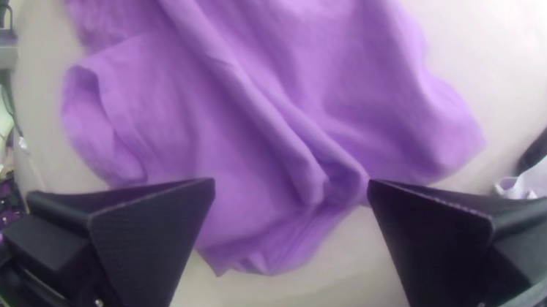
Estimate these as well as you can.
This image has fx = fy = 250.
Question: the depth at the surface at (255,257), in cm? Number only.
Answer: 17.0

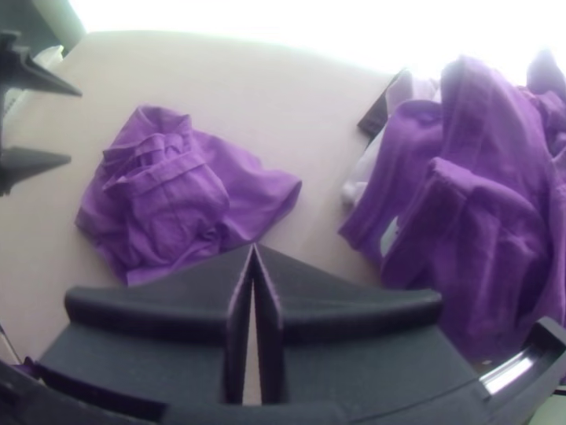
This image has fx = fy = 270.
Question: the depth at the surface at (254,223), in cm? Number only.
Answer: 28.4

